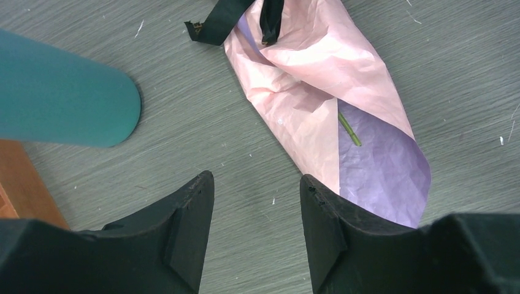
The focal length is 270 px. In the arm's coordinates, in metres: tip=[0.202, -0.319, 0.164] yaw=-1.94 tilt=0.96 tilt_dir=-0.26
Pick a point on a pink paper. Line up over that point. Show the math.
Pink paper: pixel (311, 75)
Going straight down, the gripper lands at: (277, 175)
Error right in the picture ≈ 0.036 m
Error up in the picture ≈ 0.090 m
Picture right, in the arm's axes = (cos(yaw), sin(yaw)) = (cos(-1.94), sin(-1.94)) = (-0.361, -0.933)
Picture up, in the arm's axes = (-sin(yaw), cos(yaw)) = (0.933, -0.361)
Move = error right × picture right + error up × picture up = 0.036 × (-0.361, -0.933) + 0.090 × (0.933, -0.361) = (0.071, -0.066) m
Target = tip + move = (0.202, -0.319) + (0.071, -0.066) = (0.273, -0.385) m
Distance to move = √(0.071² + (-0.066)²) = 0.097 m
Already lined up (within 0.02 m)? 0.097 ≥ 0.02, so no
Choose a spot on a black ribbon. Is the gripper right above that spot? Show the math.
Black ribbon: pixel (210, 32)
Going straight down, the gripper lands at: (277, 175)
Error right in the picture ≈ -0.065 m
Error up in the picture ≈ 0.149 m
Picture right, in the arm's axes = (cos(yaw), sin(yaw)) = (cos(-1.94), sin(-1.94)) = (-0.361, -0.933)
Picture up, in the arm's axes = (-sin(yaw), cos(yaw)) = (0.933, -0.361)
Move = error right × picture right + error up × picture up = -0.065 × (-0.361, -0.933) + 0.149 × (0.933, -0.361) = (0.162, 0.007) m
Target = tip + move = (0.202, -0.319) + (0.162, 0.007) = (0.364, -0.312) m
Distance to move = √(0.162² + 0.007²) = 0.162 m
Lined up (within 0.02 m)? 0.162 ≥ 0.02, so no
